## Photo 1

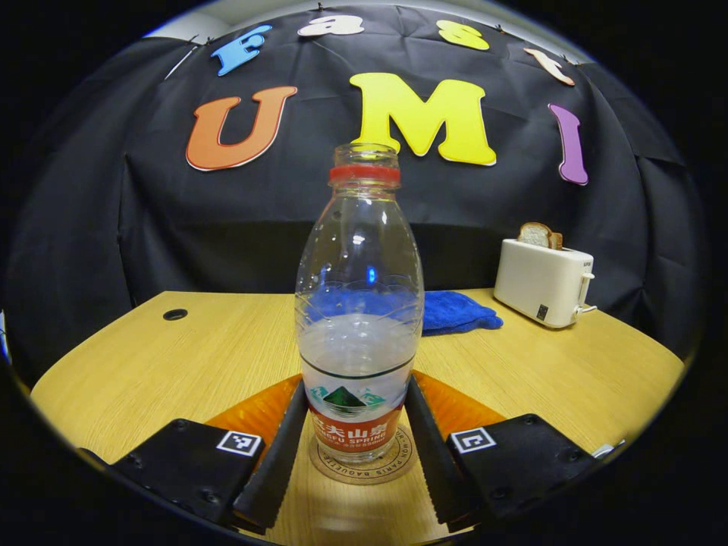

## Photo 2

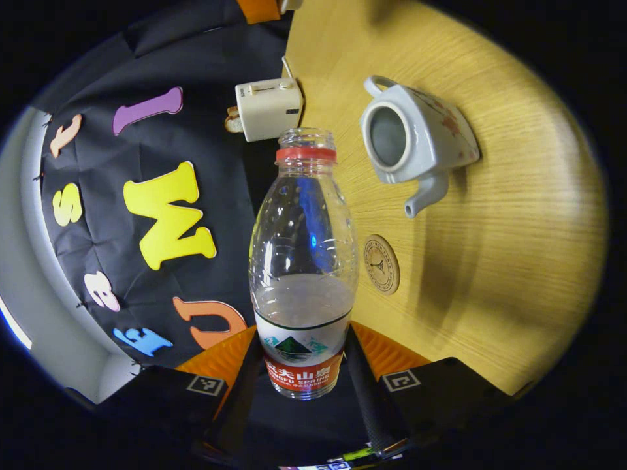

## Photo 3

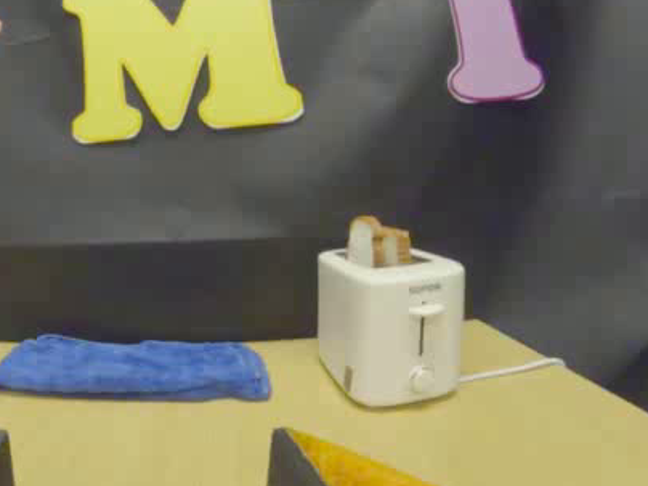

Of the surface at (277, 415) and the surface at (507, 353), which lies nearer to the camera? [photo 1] surface at (277, 415)
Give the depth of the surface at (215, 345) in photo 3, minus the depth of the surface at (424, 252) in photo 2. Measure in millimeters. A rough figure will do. 484
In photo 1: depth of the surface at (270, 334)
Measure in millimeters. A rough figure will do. 336
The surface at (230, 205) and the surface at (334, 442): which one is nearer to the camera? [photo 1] surface at (334, 442)
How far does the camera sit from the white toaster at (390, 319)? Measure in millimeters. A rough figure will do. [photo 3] 511
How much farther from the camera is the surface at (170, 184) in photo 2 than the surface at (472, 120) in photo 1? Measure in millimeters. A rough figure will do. 96
